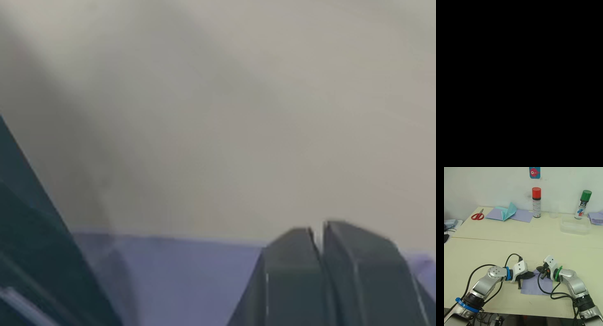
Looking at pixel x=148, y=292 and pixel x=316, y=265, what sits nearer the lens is pixel x=316, y=265.
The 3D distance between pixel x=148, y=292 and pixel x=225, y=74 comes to 5.3 centimetres.
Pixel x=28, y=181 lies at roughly 10.3 centimetres from the camera.
